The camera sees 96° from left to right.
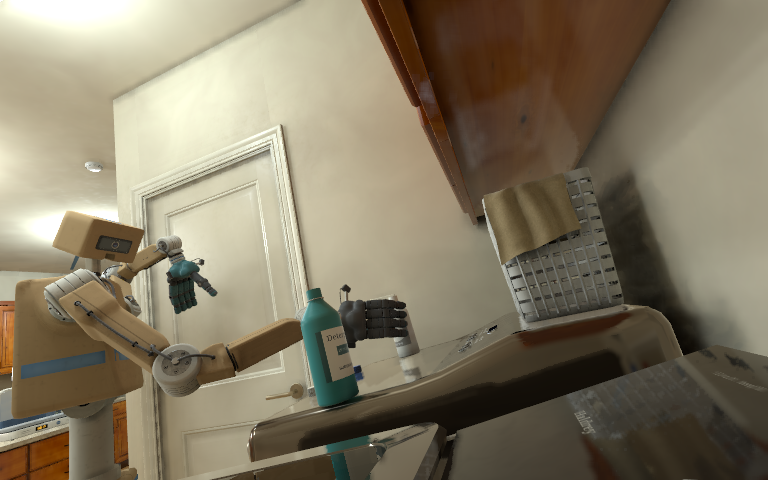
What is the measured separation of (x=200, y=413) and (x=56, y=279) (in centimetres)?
97.9

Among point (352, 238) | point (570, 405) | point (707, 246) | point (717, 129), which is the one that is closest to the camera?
point (570, 405)

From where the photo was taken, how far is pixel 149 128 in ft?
6.573

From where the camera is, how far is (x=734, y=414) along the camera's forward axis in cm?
20.3

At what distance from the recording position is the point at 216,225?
1.768 meters

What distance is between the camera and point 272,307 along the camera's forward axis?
1601 millimetres

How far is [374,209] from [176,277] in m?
0.888

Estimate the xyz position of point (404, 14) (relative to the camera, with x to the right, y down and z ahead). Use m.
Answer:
(0.020, -0.216, 0.332)

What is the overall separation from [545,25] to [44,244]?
5446 millimetres

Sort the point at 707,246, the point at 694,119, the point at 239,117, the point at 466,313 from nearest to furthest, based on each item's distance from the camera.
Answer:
the point at 694,119, the point at 707,246, the point at 466,313, the point at 239,117

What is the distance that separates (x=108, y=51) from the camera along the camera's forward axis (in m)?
1.825

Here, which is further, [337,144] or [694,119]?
[337,144]

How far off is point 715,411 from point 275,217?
1626 millimetres

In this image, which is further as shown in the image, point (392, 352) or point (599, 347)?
point (392, 352)

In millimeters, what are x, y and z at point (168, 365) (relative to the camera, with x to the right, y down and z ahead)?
(-489, 285, 787)

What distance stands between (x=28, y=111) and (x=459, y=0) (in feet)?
9.405

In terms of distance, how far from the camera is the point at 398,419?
0.587m

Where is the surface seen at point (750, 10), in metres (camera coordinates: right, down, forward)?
(0.351, -0.220, 0.332)

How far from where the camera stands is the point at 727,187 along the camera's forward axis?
0.428 meters

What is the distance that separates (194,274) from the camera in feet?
4.871

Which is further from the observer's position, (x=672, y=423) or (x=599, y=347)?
(x=599, y=347)

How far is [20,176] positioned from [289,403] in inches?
115.79

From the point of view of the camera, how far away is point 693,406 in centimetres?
22.9
